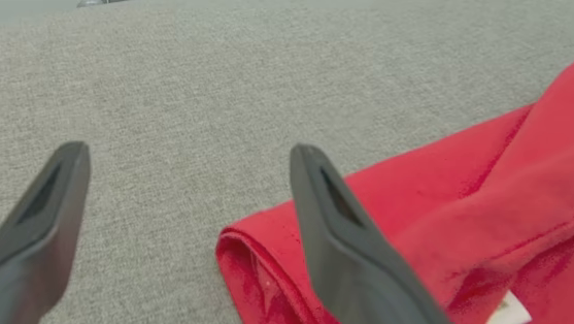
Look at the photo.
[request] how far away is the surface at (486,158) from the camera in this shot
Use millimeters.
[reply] Somewhere near 233 millimeters.
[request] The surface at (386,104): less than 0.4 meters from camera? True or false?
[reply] True
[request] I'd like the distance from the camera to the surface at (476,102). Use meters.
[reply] Somewhere near 0.289 meters.
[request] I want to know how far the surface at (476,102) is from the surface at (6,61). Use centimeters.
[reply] About 26.7 centimeters, straight-line.
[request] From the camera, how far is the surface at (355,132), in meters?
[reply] About 0.257 meters.
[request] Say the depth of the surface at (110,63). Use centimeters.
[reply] 28.0 centimeters from the camera.
